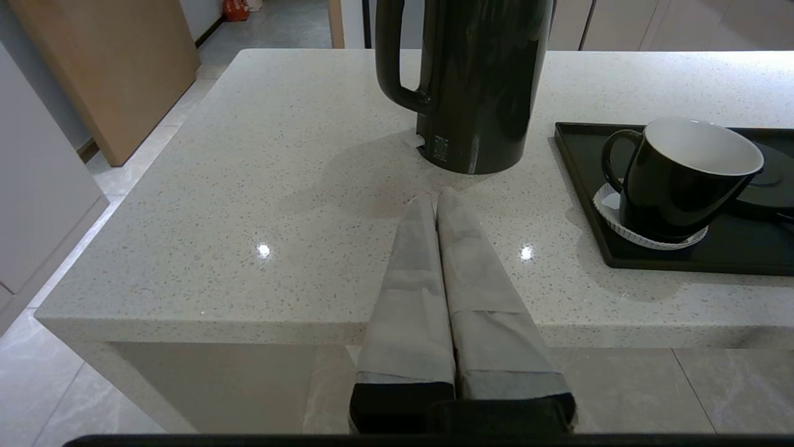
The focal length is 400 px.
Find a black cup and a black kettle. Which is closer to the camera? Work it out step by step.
Black cup: pixel (696, 162), depth ≈ 33.3 cm
Black kettle: pixel (486, 35), depth ≈ 36.9 cm
Compare the depths: 33.3 < 36.9
Closer to the camera: black cup
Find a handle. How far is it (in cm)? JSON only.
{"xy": [414, 100], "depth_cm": 41.7}
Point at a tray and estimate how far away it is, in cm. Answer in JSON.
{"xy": [745, 246], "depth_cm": 38.4}
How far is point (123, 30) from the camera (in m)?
1.631
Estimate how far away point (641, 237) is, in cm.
37.4
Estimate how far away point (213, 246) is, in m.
0.382
